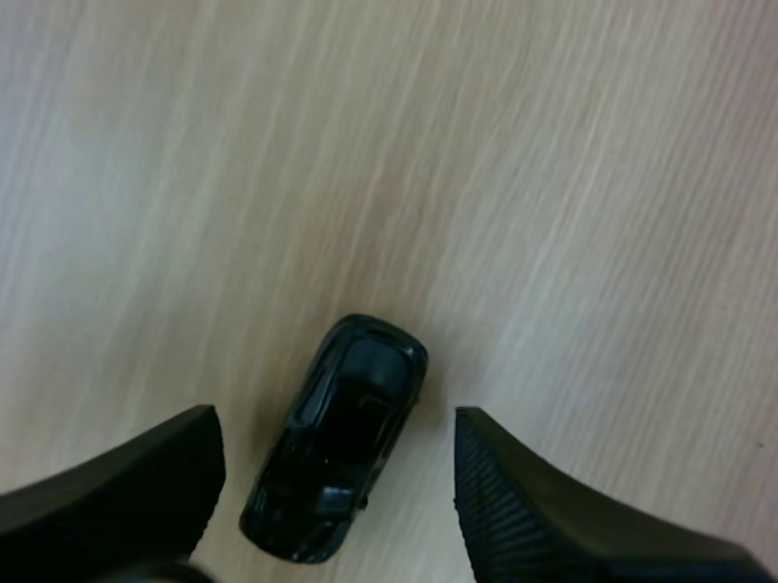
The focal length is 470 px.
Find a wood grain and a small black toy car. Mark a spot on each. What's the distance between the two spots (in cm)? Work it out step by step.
Wood grain: at (547, 182), depth ≈ 13.1 cm
Small black toy car: at (337, 456), depth ≈ 11.7 cm
Gap across the image ≈ 9.2 cm
Depth gap = 13.1 - 11.7 = 1.4 cm
Distance = √(gap across the image² + depth gap²) = √(9.2² + 1.4²) = 9.3 cm
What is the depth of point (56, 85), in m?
0.118
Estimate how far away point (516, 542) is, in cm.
7.6
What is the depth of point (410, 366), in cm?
11.7
